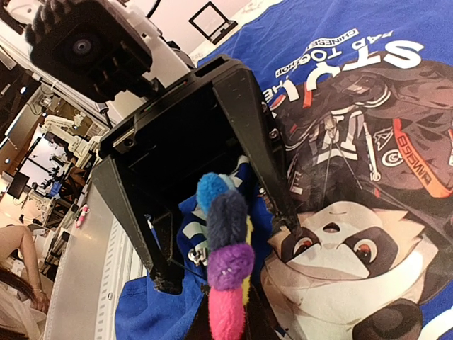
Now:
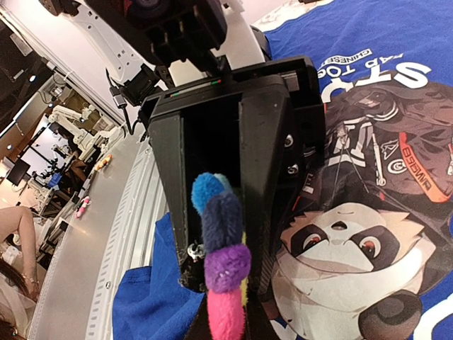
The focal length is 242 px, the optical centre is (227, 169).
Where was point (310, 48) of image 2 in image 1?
[294, 32]
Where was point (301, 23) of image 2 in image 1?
[285, 7]
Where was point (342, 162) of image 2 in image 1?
[332, 157]
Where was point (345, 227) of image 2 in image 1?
[338, 229]
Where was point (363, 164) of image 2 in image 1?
[355, 157]
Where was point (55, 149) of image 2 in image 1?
[53, 157]
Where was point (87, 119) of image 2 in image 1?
[80, 125]
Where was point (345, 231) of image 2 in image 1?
[337, 233]
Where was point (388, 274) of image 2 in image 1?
[385, 281]
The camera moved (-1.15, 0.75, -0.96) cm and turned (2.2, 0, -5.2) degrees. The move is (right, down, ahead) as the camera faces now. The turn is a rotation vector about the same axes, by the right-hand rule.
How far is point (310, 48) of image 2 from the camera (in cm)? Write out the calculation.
Match in image 1: (294, 32)
Lens distortion: too large to triangulate
Estimated depth ~ 25.2 cm
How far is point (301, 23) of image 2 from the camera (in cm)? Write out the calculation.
Match in image 1: (285, 7)
Lens distortion: too large to triangulate
Estimated depth ~ 32.7 cm
